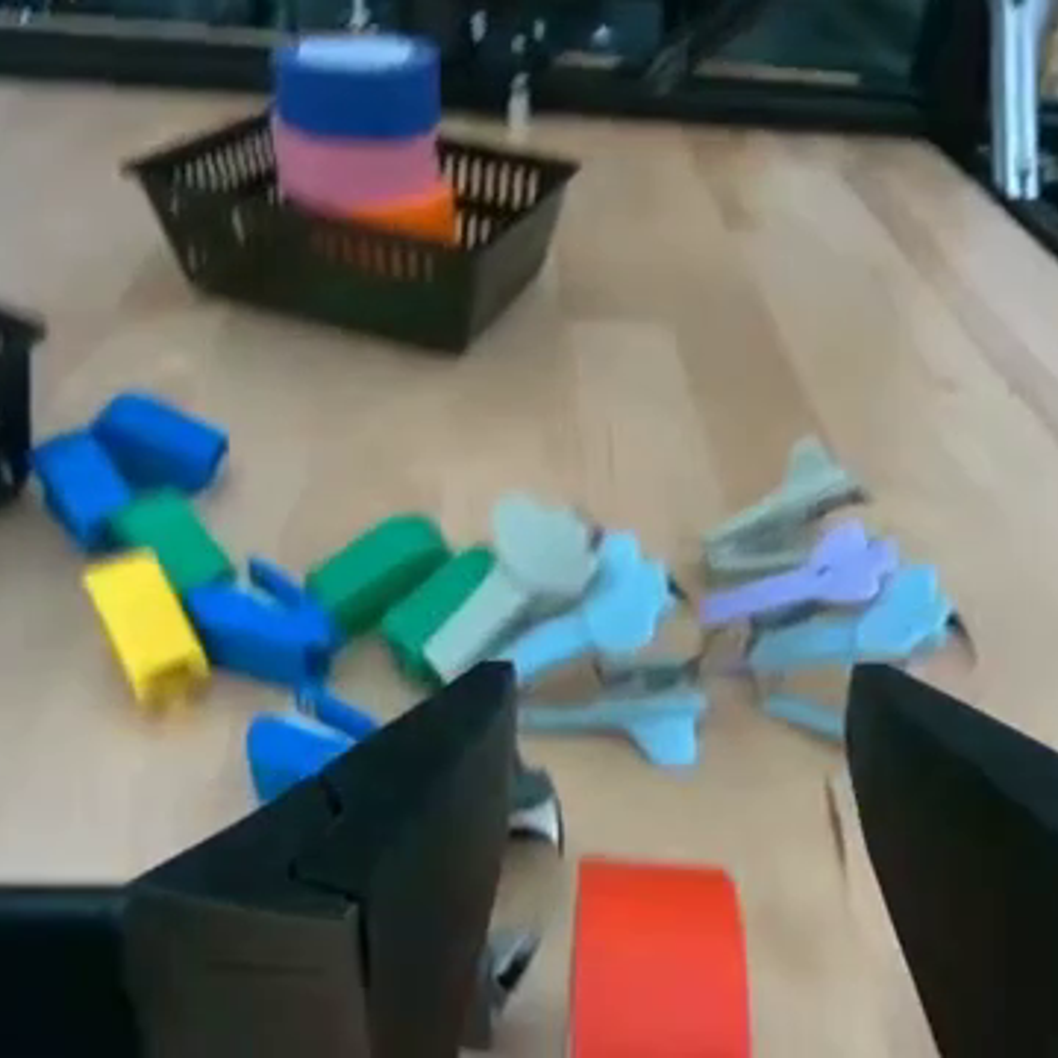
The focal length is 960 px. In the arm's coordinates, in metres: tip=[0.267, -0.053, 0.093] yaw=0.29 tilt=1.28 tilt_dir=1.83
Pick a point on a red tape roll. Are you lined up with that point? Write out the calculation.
Red tape roll: pixel (656, 985)
Going straight down, the gripper lands at: (623, 939)
Offset right in the image ≈ 0.005 m
Offset up in the image ≈ -0.006 m
Image right, in the arm's axes = (cos(yaw), sin(yaw)) = (cos(0.29), sin(0.29)) = (0.958, 0.286)
Image up, in the arm's axes = (-sin(yaw), cos(yaw)) = (-0.286, 0.958)
Move = offset right × image right + offset up × image up = 0.005 × (0.958, 0.286) + (-0.006) × (-0.286, 0.958) = (0.007, -0.004) m
Target = tip + move = (0.267, -0.053) + (0.007, -0.004) = (0.274, -0.057) m
Distance to move = √(0.007² + (-0.004)²) = 0.008 m
Lined up (within 0.02 m)? 0.008 < 0.02, so yes
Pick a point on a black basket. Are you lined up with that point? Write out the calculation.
Black basket: pixel (298, 263)
Going straight down, the gripper lands at: (623, 939)
Offset right in the image ≈ -0.120 m
Offset up in the image ≈ 0.287 m
Image right, in the arm's axes = (cos(yaw), sin(yaw)) = (cos(0.29), sin(0.29)) = (0.958, 0.286)
Image up, in the arm's axes = (-sin(yaw), cos(yaw)) = (-0.286, 0.958)
Move = offset right × image right + offset up × image up = -0.120 × (0.958, 0.286) + 0.287 × (-0.286, 0.958) = (-0.197, 0.241) m
Target = tip + move = (0.267, -0.053) + (-0.197, 0.241) = (0.070, 0.188) m
Distance to move = √((-0.197)² + 0.241²) = 0.311 m
Lined up (within 0.02 m)? 0.311 ≥ 0.02, so no
